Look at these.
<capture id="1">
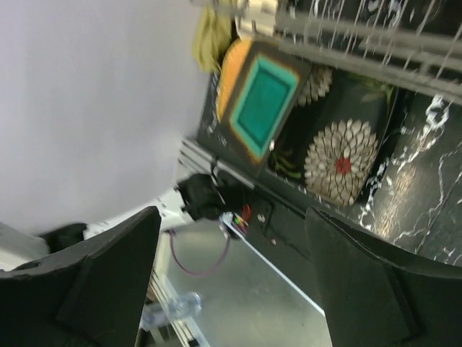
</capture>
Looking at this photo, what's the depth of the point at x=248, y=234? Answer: roughly 61.8 centimetres
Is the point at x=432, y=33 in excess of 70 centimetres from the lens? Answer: no
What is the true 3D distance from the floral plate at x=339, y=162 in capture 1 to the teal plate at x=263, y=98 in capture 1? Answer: roughly 19.2 centimetres
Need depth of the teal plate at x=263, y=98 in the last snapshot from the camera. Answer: roughly 53.5 centimetres
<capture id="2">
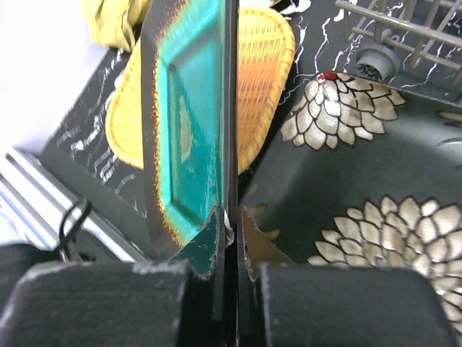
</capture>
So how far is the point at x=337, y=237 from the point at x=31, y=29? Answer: roughly 46.4 centimetres
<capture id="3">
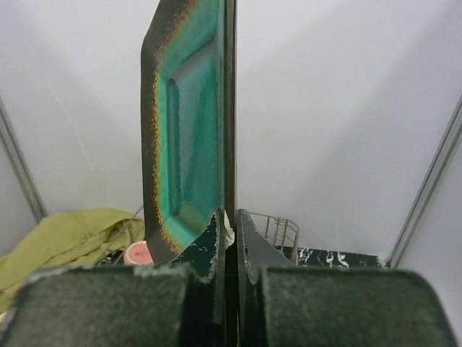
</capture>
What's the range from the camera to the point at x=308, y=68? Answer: roughly 64.7 centimetres
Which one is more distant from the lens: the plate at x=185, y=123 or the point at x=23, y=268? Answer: the point at x=23, y=268
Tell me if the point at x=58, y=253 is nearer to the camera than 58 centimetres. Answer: no
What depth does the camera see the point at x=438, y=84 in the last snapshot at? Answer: roughly 63.5 centimetres
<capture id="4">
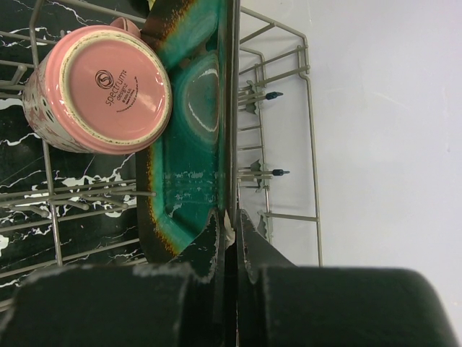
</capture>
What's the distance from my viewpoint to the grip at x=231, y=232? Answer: roughly 10.7 centimetres
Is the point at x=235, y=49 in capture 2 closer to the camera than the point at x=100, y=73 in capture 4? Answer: yes
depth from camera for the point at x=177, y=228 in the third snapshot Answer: roughly 23.3 centimetres
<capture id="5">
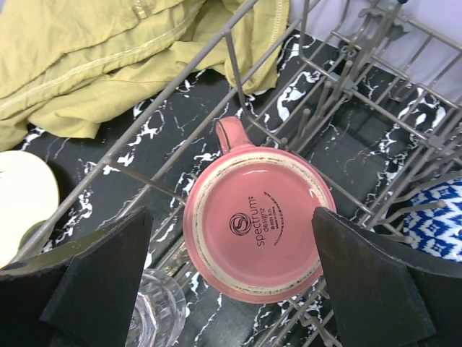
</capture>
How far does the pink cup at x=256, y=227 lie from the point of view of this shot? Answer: roughly 15.7 centimetres
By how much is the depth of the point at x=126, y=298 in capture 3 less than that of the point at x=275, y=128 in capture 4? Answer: 34.9 centimetres
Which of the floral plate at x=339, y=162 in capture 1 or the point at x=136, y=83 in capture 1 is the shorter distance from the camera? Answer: the floral plate at x=339, y=162 in capture 1
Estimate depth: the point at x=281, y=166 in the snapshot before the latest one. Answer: roughly 38.5 centimetres
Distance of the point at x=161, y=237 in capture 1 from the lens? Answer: roughly 98.3 centimetres
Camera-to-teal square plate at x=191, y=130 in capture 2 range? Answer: roughly 19.1 centimetres
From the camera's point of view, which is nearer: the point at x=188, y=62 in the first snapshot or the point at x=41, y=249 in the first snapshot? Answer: the point at x=41, y=249 in the first snapshot
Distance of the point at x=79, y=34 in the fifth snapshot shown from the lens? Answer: roughly 33.7 centimetres
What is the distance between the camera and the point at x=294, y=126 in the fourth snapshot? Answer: roughly 36.0 centimetres
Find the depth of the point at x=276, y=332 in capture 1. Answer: roughly 55.7 centimetres
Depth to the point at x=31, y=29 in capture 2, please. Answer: roughly 38.1 centimetres
